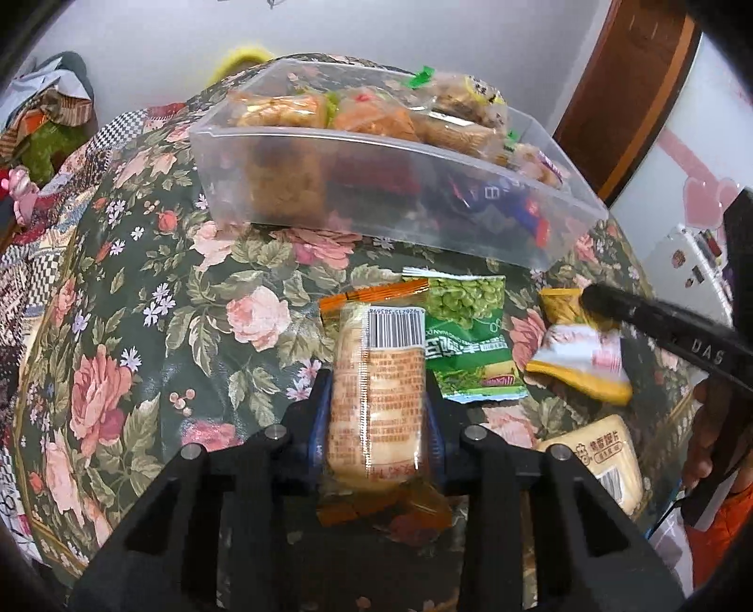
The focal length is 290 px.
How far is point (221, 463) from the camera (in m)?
0.063
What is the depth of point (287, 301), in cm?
14.5
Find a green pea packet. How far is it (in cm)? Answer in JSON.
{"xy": [469, 356], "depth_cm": 12.6}
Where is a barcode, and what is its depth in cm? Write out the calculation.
Location: (393, 328)
Opposite edges: (368, 327), (424, 327)
Apparent size = 424 - 368 = 56 px
Physical size ~ 2.2 cm
Distance from the camera = focal length * physical size / apparent size = 290 * 2.2 / 56 = 11.4 cm
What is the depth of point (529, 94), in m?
1.420
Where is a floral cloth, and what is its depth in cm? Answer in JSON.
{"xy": [179, 330], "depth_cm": 12.1}
